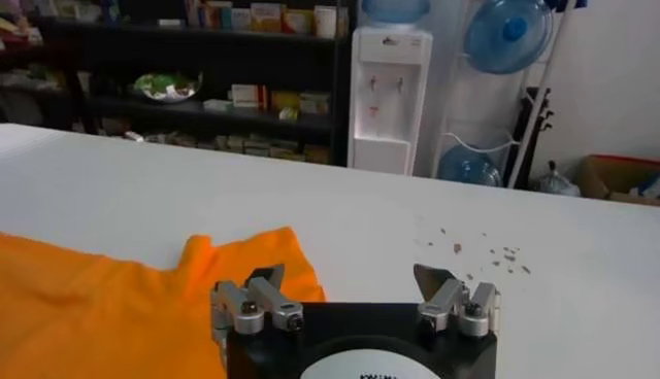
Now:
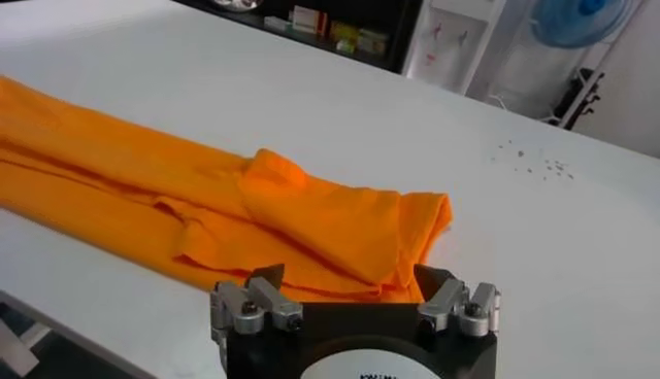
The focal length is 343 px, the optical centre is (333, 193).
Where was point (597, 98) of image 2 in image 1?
[551, 113]
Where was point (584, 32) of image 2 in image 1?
[515, 57]
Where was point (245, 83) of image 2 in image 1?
[96, 233]
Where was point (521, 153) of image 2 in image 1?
[458, 248]
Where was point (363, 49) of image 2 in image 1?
[307, 112]
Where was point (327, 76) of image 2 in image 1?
[212, 191]
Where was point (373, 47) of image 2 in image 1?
[317, 108]
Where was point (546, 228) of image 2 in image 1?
out of view
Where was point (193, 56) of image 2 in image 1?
[38, 205]
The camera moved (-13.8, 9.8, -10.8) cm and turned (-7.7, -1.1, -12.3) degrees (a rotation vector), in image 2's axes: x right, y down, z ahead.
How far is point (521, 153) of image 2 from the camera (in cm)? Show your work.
In image 1: (458, 248)
Lens distortion: small
Corrected for the turn = (458, 248) rotated by (7.7, 1.1, 12.3) degrees = (454, 228)
Shift in y = 228 − 153 = 75 px
Pixels from centre = 228 − 193 = 35 px
Depth = (focal length × move down − pixels from centre × move ahead) ÷ shift = (343 × 9.8 − 35 × (-10.8)) ÷ 75 = (3361.4 − (-378)) ÷ 75 = 3739.4 ÷ 75 = 49.9 cm
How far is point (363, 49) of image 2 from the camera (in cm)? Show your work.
In image 1: (307, 112)
Lens distortion: small
Corrected for the turn = (307, 112) rotated by (7.7, 1.1, 12.3) degrees = (336, 59)
Shift in x = 336 − 363 = -27 px
Pixels from centre = 336 − 333 = 3 px
Depth = (focal length × move right − pixels from centre × move ahead) ÷ shift = (343 × (-13.8) − 3 × (-10.8)) ÷ (-27) = (-4733.4 − (-32.4)) ÷ (-27) = -4701 ÷ (-27) = 174.1 cm
